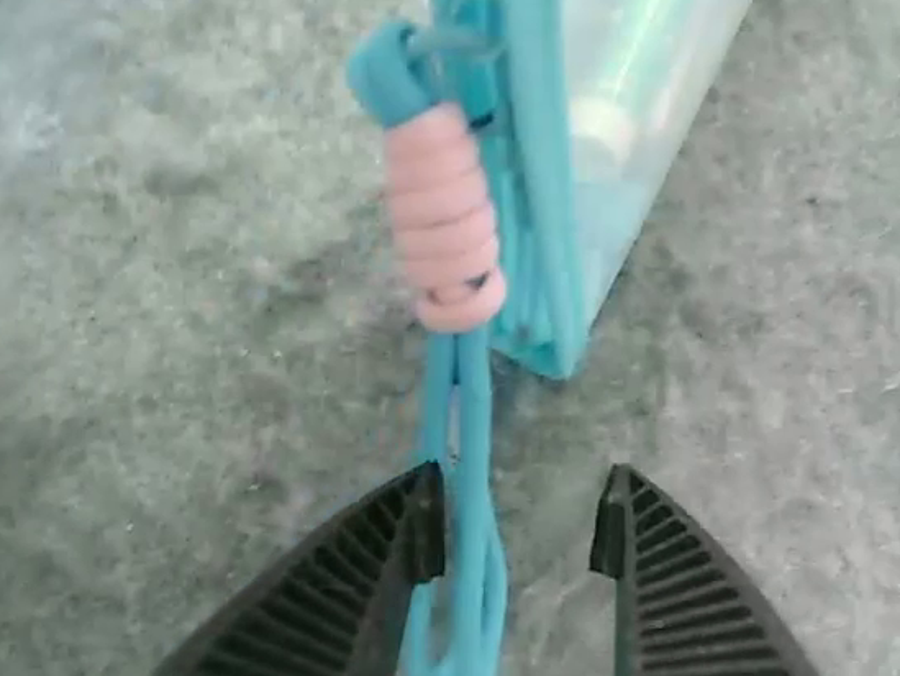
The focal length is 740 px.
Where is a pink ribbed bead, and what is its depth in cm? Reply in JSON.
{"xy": [445, 225], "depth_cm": 11.5}
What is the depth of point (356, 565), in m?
0.106
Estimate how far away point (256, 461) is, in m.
0.162
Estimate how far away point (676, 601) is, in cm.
9.9
